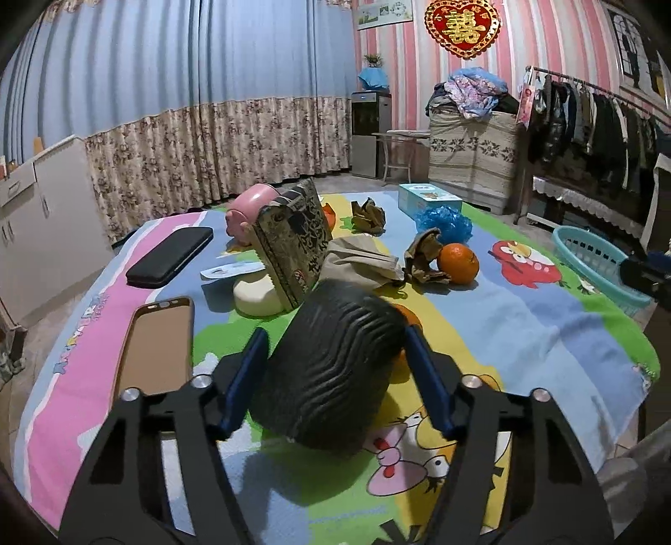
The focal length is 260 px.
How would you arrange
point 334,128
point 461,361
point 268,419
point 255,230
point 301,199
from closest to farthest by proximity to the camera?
point 268,419, point 461,361, point 255,230, point 301,199, point 334,128

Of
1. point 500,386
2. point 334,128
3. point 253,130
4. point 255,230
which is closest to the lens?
point 500,386

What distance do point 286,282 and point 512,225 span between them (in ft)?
6.759

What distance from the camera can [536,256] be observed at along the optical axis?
0.306 metres

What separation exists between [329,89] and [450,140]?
60.07 inches

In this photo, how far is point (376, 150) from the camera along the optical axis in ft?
8.651

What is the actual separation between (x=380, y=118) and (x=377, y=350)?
293.4cm

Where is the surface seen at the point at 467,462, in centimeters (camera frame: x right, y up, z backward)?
(3.1, -4.7, -4.2)

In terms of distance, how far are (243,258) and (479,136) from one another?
2.126 metres

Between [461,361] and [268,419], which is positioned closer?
[268,419]

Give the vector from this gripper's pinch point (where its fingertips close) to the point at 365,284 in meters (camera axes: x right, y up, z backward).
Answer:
(0.030, 0.017, -0.118)

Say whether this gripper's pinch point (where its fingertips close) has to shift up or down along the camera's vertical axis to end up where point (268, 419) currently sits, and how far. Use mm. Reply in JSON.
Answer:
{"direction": "down", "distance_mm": 27}

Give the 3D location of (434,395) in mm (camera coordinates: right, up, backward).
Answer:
(33, -43, -73)

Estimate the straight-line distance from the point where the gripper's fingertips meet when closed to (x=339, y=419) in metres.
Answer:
0.048

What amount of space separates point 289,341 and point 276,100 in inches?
107.06

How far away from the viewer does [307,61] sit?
2129 millimetres

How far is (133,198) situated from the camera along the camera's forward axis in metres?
1.588

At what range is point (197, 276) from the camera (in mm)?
282

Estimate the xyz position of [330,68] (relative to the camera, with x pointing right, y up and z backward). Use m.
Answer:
(-0.059, 2.259, -2.333)

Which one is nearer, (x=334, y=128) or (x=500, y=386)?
(x=500, y=386)

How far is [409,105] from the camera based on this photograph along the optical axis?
2398 mm

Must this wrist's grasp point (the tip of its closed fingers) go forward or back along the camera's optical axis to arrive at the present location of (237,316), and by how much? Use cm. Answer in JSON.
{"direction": "forward", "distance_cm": 9.4}

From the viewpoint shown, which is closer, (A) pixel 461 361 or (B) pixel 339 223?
(A) pixel 461 361

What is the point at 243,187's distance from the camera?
7.680 ft

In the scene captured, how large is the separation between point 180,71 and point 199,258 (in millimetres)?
2214

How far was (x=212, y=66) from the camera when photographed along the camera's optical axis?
155.8cm

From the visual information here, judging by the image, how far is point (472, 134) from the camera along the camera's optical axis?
5.540ft
